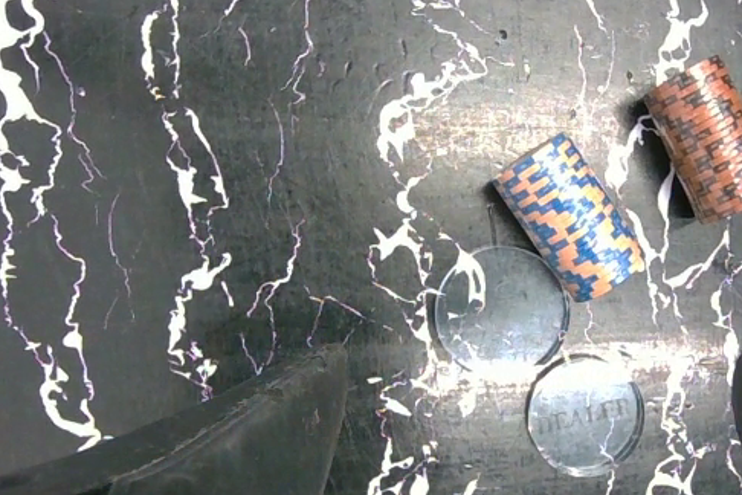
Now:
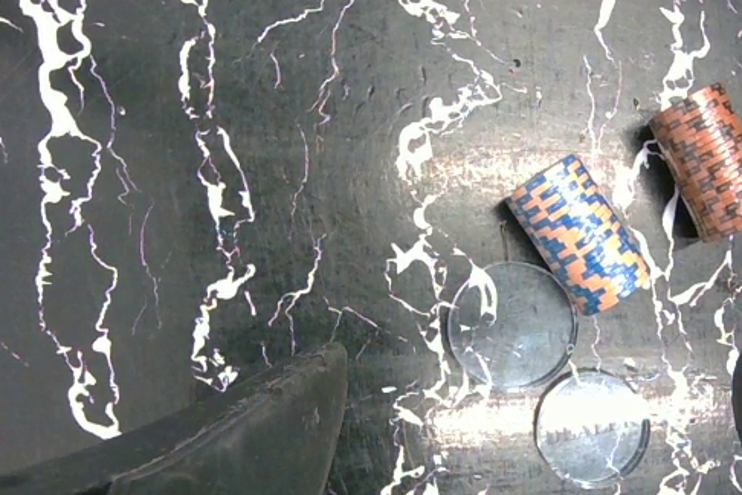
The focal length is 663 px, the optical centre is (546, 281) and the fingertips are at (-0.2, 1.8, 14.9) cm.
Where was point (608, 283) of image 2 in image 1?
[601, 269]
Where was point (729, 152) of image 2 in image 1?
[727, 129]
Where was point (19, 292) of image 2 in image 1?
out of view
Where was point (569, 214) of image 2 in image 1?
[560, 197]
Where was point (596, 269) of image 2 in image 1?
[588, 255]
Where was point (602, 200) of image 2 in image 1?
[594, 182]
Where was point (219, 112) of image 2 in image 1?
[186, 91]
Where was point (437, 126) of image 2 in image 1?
[419, 103]
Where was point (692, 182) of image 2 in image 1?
[689, 161]
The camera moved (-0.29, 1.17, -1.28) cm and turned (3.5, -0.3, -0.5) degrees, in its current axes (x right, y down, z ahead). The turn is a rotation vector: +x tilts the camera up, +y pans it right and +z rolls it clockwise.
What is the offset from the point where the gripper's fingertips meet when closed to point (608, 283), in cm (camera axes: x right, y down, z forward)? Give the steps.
Same point in image 1: (601, 269)
Lens distortion: small
Corrected for the turn = (601, 269) rotated by (-3.5, 0.3, 0.5) degrees = (604, 310)
Disparity in y = 310 − 283 = 27 px
Pixels from centre = 310 − 281 = 29 px
Depth = (focal length × move down − pixels from centre × move ahead) / disparity = (663 × 1.17 − 29 × (-1.28)) / 27 = (775.71 − (-37.12)) / 27 = 812.83 / 27 = 30.1 cm
Right of the camera = (x − centre x) × depth / focal length = (608 − 546) × 30.1 / 663 = 2.8 cm
Down from the camera = (y − centre y) × depth / focal length = (283 − 281) × 30.1 / 663 = 0.1 cm
Offset = (right, down, depth) − fingertips = (2.8, 0.1, 30.1) − (-0.2, 1.8, 14.9) = (3.0, -1.7, 15.2) cm
Is that point where the fingertips would close? no
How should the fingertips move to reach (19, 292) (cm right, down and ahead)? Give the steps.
Same point in image 1: out of view, so can't triangulate
Depth ≈ 27.8 cm
Right of the camera ≈ -22.5 cm
Down from the camera ≈ 0.5 cm
Offset = (right, down, depth) − fingertips = (-22.5, 0.5, 27.8) − (-0.2, 1.8, 14.9) = (-22.3, -1.3, 12.9) cm
Is that point where the fingertips would close? no
